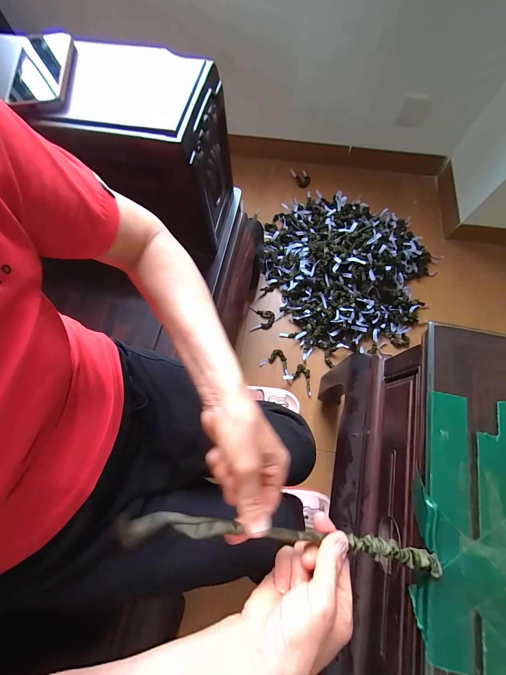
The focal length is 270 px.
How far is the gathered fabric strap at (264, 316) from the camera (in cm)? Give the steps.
Edges: (250, 332), (273, 312)
Actual size ≈ 11.6 cm
Apparent size = √((273 - 250)² + (332 - 312)²) = 30 px
Distance = focal length · actual size / apparent size = 270 · 11.6 / 30 = 104.4 cm
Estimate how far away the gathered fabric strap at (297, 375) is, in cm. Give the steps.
Edges: (283, 375), (311, 394)
Actual size ≈ 11.7 cm
Apparent size = √((311 - 283)² + (394 - 375)²) = 34 px
Distance = focal length · actual size / apparent size = 270 · 11.7 / 34 = 92.9 cm
